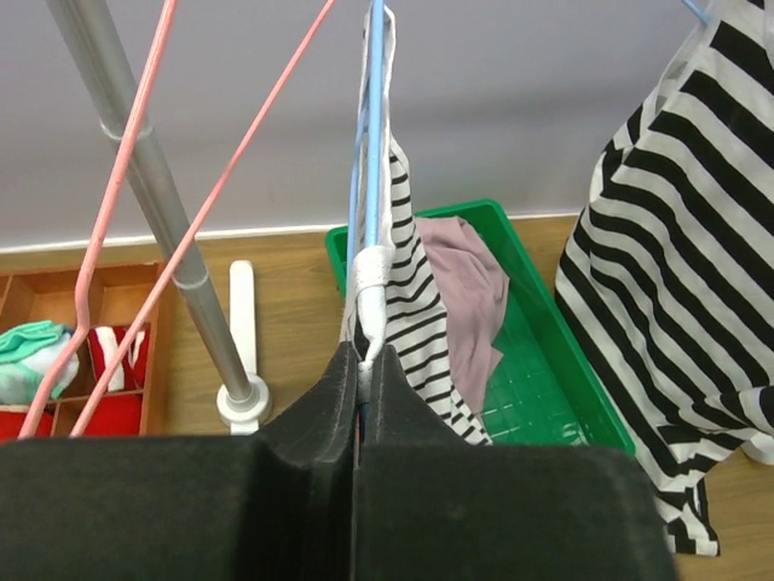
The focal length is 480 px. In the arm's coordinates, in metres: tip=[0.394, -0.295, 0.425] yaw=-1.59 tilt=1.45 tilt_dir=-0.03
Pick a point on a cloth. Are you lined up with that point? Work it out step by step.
Cloth: pixel (665, 277)
Spot straight below the gripper: (369, 355)
Gap right in the picture ≈ 0.318 m
Gap up in the picture ≈ 0.216 m
Picture right, in the arm's axes = (cos(yaw), sin(yaw)) = (cos(-1.59), sin(-1.59)) = (-0.019, -1.000)
Picture up, in the arm's axes = (-sin(yaw), cos(yaw)) = (1.000, -0.019)
Move = gap right × picture right + gap up × picture up = 0.318 × (-0.019, -1.000) + 0.216 × (1.000, -0.019) = (0.210, -0.322) m
Target = tip + move = (0.394, -0.295) + (0.210, -0.322) = (0.604, -0.617) m
Distance to move = √(0.210² + (-0.322)²) = 0.384 m
Lined up (within 0.02 m)? 0.384 ≥ 0.02, so no
